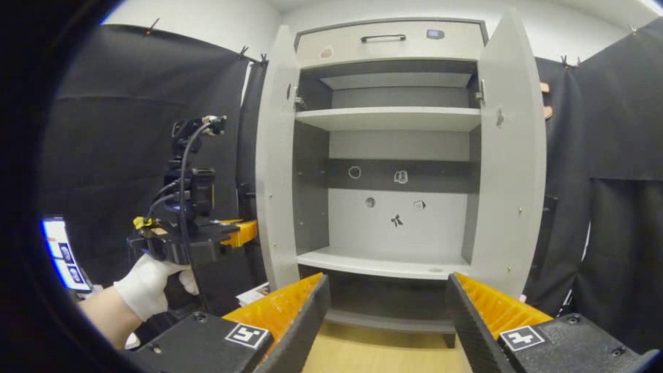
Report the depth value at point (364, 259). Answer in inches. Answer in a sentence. The camera is separated from point (364, 259) by 24.2 in.
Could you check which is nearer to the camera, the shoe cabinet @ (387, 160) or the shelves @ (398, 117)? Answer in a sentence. In the comparison between the shoe cabinet @ (387, 160) and the shelves @ (398, 117), the closer to the camera is the shelves.
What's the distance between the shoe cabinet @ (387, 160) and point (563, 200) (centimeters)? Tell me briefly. Straight-line distance, the shoe cabinet @ (387, 160) to point (563, 200): 101.3 cm.
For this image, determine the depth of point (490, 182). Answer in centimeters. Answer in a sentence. From the viewpoint of this photo, point (490, 182) is 32.8 cm away.
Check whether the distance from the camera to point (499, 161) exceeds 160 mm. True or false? True
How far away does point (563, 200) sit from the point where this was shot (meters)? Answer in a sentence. Point (563, 200) is at a depth of 0.769 m.
